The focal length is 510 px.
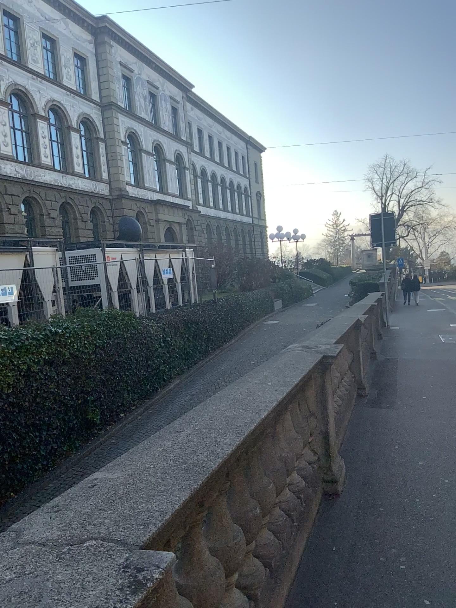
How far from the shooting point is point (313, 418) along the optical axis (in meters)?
3.80

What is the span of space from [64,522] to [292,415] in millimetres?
2117

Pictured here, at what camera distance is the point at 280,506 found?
274 centimetres

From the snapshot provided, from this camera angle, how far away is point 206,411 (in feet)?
6.68

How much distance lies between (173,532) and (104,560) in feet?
0.91

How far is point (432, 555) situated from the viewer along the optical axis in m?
2.85

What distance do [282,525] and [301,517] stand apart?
0.40 meters

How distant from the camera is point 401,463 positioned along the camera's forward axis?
13.8ft

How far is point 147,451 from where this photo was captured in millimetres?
1540

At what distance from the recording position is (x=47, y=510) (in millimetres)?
1167

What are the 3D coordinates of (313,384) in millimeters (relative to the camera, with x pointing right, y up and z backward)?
(644, -651, -3758)

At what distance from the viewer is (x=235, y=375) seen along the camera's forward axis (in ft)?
9.69

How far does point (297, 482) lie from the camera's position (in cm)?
306

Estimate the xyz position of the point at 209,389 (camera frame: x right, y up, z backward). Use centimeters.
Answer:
(-9, -46, -255)

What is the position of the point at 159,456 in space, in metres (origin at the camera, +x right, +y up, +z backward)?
(-0.20, -0.47, -1.50)
